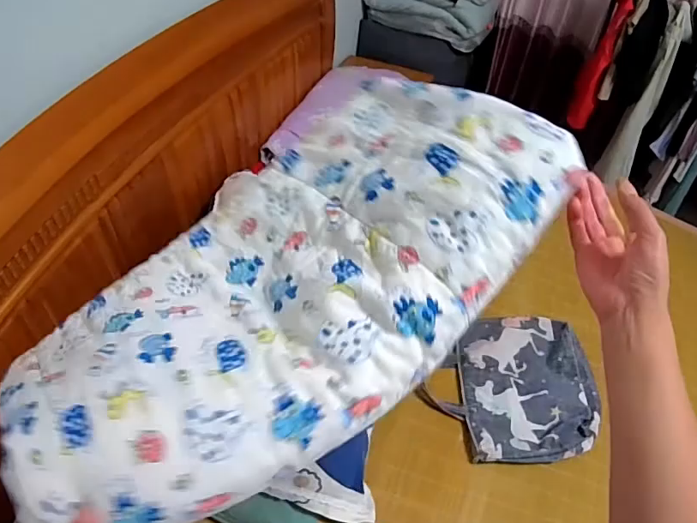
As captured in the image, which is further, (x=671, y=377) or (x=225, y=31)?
(x=225, y=31)

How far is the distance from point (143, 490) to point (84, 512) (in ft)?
0.15

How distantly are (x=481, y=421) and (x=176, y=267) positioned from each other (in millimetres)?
689

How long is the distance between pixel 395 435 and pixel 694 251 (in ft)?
3.54

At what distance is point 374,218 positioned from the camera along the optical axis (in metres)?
0.46

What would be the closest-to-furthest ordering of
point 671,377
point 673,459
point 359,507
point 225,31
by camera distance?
point 673,459 → point 671,377 → point 359,507 → point 225,31

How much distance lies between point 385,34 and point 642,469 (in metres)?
2.12

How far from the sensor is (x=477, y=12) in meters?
1.94

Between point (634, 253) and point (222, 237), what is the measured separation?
15.31 inches

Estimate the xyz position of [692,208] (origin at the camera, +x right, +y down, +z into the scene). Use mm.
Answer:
(1538, -303, 2018)

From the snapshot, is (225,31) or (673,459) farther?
(225,31)

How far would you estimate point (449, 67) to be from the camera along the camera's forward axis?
2.18m

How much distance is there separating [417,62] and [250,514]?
193.3 centimetres

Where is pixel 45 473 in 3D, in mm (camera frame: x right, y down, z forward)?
(-205, 134, 290)

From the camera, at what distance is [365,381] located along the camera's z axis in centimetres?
38.5

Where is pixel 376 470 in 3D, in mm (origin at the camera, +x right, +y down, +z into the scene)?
(49, 362, 870)

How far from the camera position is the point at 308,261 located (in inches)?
18.59

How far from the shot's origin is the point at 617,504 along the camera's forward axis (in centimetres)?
30.4

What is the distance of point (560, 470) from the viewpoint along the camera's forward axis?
2.987 feet

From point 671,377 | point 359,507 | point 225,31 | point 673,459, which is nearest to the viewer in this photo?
point 673,459

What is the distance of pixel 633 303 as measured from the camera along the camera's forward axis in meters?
0.36

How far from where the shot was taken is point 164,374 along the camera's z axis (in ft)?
1.20
